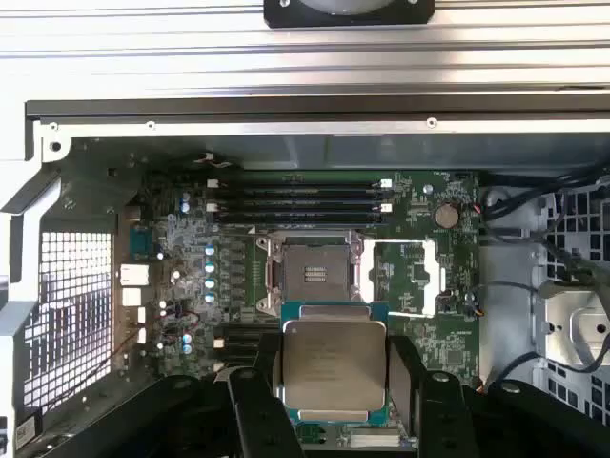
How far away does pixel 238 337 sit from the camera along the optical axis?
0.33 m

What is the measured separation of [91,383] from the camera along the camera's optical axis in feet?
0.89

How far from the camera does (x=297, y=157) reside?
0.959ft

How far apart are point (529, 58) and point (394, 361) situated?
336 mm

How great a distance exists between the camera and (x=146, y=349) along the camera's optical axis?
0.33 metres

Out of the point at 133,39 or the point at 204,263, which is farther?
the point at 133,39

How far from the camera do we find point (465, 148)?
0.25m

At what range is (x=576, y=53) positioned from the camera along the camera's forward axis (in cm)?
34.1

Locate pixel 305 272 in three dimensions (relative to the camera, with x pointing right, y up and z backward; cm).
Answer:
(0.0, -3.4, -32.6)

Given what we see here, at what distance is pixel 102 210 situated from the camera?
26.3cm

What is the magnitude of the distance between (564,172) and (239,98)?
0.29 meters

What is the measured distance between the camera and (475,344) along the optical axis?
0.33 metres

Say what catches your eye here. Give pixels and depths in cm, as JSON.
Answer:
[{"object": "green motherboard", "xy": [419, 334], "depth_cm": 32.6}, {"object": "cpu cover", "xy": [367, 271], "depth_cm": 32.3}]

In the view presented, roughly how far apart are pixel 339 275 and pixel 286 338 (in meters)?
0.17

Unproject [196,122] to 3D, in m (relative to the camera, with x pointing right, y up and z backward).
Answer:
(-0.053, 0.054, -0.184)

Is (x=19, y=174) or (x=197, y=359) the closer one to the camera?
(x=19, y=174)

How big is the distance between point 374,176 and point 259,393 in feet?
0.84
